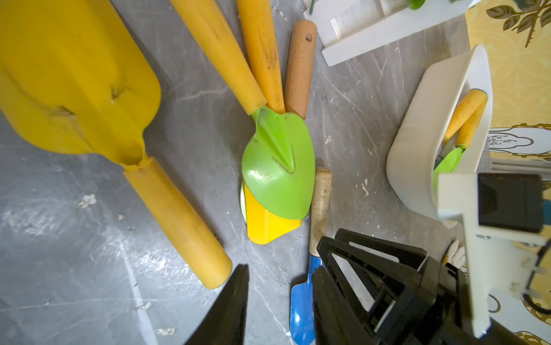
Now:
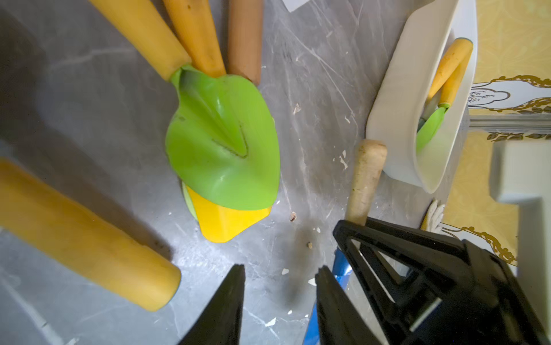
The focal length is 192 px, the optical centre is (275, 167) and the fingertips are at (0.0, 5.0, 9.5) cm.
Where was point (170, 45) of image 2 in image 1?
[256, 92]
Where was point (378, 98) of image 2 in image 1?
[398, 135]
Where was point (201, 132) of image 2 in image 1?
[266, 151]
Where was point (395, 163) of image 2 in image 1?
[413, 196]
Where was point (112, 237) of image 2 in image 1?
[198, 221]
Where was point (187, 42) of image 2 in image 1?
[264, 90]
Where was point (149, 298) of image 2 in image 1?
[209, 276]
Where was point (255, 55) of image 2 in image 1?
[305, 99]
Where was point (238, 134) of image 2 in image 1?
[289, 156]
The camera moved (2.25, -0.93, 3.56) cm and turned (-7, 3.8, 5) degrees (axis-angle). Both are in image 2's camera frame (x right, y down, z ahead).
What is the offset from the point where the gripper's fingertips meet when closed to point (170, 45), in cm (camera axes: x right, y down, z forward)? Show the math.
Match in image 1: (256, 92)
Lens distortion: small
Corrected for the turn = (256, 92) rotated by (7, -3.8, -5) degrees = (234, 65)
Shift in x = 234 - 170 = 64 px
Pixels from centre = 234 - 275 = -41 px
Depth = (focal length × move right - pixels from centre × move ahead) / shift = (192 × 2.25 - (-41) × 3.56) / 64 = (432 - (-145.96)) / 64 = 577.96 / 64 = 9.0 cm
Right of the camera ≈ -5.0 cm
Down from the camera ≈ -5.4 cm
Offset = (right, down, depth) - fingertips = (-5.0, -5.4, 9.0) - (0.0, 5.0, 9.5) = (-5.0, -10.4, -0.5) cm
If I closed now, would that point be between the fingertips? no
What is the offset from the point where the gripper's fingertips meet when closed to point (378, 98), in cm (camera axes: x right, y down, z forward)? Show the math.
Match in image 1: (398, 135)
Lens distortion: small
Corrected for the turn = (398, 135) rotated by (7, -3.8, -5) degrees = (380, 102)
Shift in y = 102 - 98 = 4 px, too small to triangulate
Depth by eye ≈ 25.4 cm
Right of the camera ≈ 13.6 cm
Down from the camera ≈ -8.6 cm
Offset = (right, down, depth) - fingertips = (13.6, -8.6, 25.4) - (0.0, 5.0, 9.5) = (13.6, -13.6, 15.9) cm
If I closed now, would that point be between the fingertips? no
